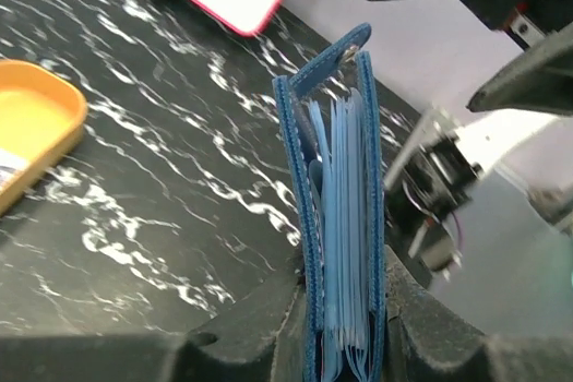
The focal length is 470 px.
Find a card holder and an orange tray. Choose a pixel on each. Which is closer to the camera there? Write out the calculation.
Card holder: pixel (341, 266), depth ~ 9.8 cm
Orange tray: pixel (10, 103), depth ~ 48.3 cm
Depths: 9.8 < 48.3
Closer to the camera: card holder
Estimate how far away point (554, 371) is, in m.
0.031
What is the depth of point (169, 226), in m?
0.504
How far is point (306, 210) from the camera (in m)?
0.100
